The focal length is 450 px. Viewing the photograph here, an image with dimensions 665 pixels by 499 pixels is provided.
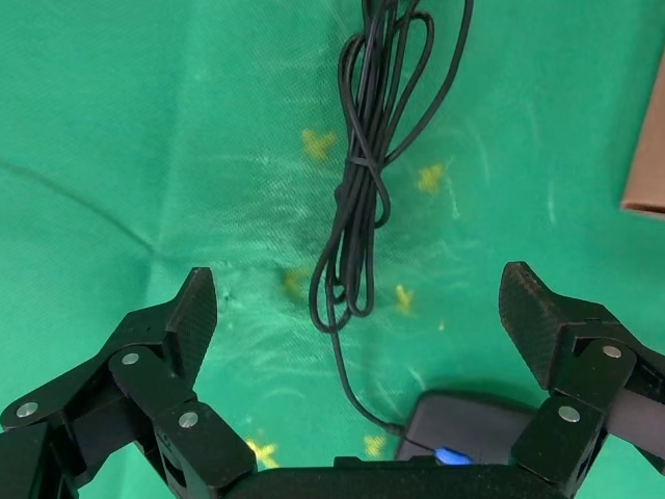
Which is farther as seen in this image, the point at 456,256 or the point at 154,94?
the point at 456,256

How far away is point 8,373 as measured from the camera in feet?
0.567

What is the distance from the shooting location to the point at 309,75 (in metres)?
0.183

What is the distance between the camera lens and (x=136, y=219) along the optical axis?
176mm

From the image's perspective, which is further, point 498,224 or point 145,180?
point 498,224

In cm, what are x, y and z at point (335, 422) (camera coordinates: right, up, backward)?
(0.1, -8.5, -22.0)

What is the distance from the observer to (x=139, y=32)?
0.163 meters

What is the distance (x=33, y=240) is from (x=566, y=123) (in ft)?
0.786

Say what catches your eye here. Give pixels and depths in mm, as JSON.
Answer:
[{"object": "mouse", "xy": [468, 422], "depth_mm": 234}]

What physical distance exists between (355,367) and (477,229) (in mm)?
89

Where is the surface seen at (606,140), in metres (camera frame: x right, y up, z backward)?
(0.139, 0.055, -0.231)

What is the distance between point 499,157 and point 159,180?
0.500ft

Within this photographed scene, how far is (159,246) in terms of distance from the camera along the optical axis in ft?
0.592

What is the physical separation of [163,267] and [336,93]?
0.100 meters

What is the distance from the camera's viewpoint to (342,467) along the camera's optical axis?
0.070m

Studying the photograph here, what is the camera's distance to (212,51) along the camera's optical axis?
0.563 ft

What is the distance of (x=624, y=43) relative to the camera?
22.1 centimetres

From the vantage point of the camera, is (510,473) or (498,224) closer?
(510,473)
